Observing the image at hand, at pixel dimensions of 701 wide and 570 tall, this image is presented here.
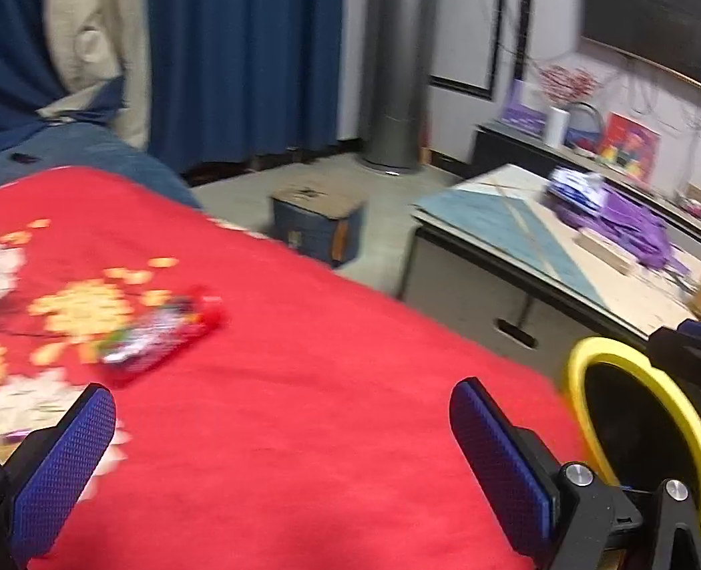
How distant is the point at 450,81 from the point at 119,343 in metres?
2.497

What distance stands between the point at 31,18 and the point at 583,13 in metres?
2.433

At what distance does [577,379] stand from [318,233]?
1.057m

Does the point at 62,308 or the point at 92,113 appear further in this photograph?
the point at 92,113

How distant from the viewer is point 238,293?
0.316m

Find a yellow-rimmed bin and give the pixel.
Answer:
[605, 351]

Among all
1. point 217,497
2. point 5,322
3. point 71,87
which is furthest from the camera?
point 71,87

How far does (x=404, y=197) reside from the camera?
207.3cm

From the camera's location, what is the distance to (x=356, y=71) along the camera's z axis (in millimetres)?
2236

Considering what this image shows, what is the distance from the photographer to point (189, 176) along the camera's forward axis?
6.099ft

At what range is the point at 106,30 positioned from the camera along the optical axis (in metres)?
1.104

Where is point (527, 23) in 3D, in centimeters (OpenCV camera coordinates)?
(104.1, -138.6, 177.0)

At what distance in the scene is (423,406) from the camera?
24.8cm

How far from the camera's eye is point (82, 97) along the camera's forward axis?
1.107 metres

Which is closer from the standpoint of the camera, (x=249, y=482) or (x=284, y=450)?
(x=249, y=482)

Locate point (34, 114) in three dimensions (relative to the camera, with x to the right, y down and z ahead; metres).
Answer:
(-1.112, -0.628, 1.064)

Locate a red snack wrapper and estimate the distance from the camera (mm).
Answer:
[165,337], 242 mm

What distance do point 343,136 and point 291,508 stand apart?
8.071 ft

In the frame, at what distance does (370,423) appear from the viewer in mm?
234

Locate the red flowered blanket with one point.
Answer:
(312, 487)
